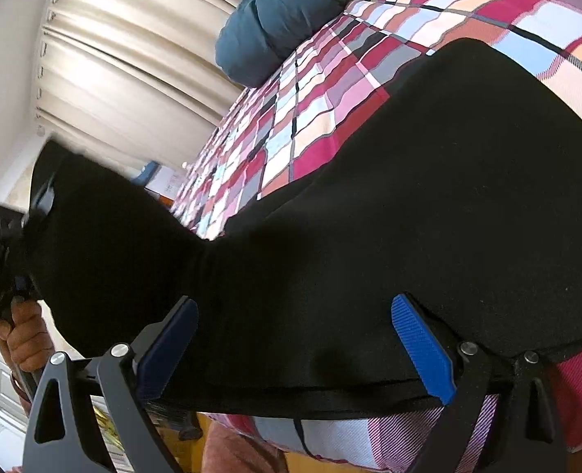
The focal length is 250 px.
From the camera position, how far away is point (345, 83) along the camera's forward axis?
0.269 metres

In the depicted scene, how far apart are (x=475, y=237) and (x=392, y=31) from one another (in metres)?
0.295

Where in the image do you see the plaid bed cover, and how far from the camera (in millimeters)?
(311, 106), 320 millimeters

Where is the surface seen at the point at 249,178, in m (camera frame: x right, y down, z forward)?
(-0.067, -0.092, 0.394)

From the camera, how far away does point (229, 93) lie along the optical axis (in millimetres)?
1419

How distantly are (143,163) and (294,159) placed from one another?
2276 millimetres

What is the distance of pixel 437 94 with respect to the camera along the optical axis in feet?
0.412

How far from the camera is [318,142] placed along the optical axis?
256 mm

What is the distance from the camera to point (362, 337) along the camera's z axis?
11.8 centimetres

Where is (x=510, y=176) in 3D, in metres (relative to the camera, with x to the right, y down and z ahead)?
(0.100, -0.026, 0.080)

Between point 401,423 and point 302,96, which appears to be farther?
point 302,96

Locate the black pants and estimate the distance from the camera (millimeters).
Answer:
[438,217], 109 millimeters

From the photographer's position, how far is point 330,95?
0.942ft

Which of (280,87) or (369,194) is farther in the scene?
(280,87)

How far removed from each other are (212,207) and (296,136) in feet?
0.923

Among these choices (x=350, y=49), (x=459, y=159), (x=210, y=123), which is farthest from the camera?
(x=210, y=123)

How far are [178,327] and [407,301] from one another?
9.9 cm

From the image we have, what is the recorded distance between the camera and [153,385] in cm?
6.6

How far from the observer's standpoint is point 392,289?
116 mm
